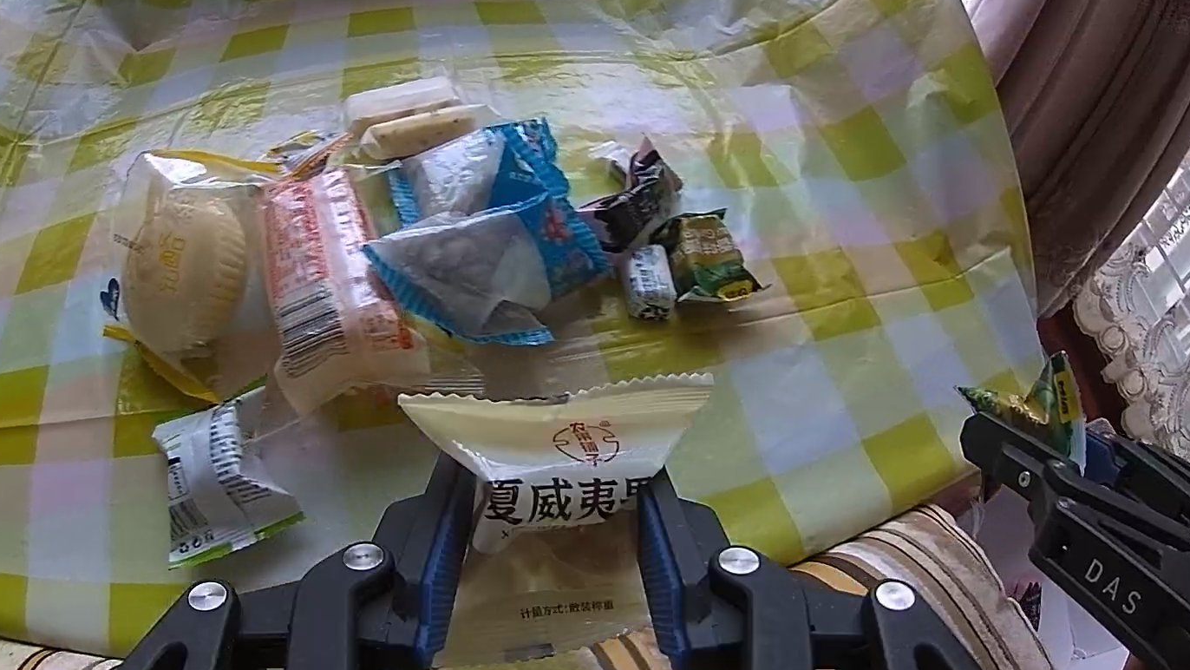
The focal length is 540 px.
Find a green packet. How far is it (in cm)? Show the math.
Pixel: (703, 254)
Edge pixels: (686, 213), (724, 301)
Size in pixels = √((724 − 686)² + (301 − 213)²) = 96 px
Actual size ≈ 4.7 cm
Depth = focal length × actual size / size in pixels = 540 × 4.7 / 96 = 26.4 cm
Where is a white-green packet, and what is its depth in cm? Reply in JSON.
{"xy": [221, 501], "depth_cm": 15.2}
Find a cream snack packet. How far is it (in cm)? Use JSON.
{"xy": [549, 575], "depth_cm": 10.7}
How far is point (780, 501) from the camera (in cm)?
19.9
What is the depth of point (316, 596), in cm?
6.6
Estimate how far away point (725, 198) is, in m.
0.299
